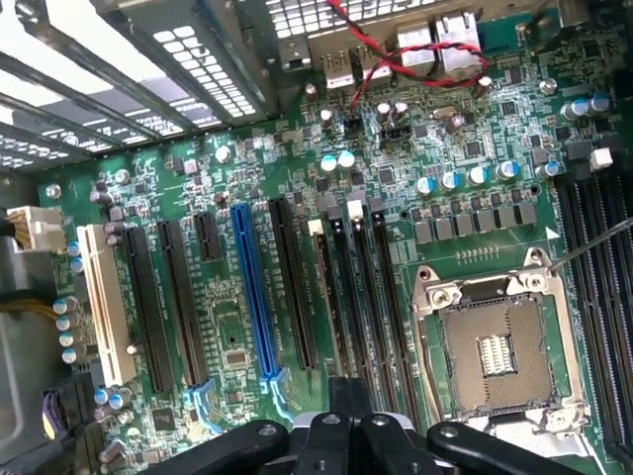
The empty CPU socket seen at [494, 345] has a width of 1.9in.
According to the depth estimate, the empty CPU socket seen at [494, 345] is 7.8in from the camera.
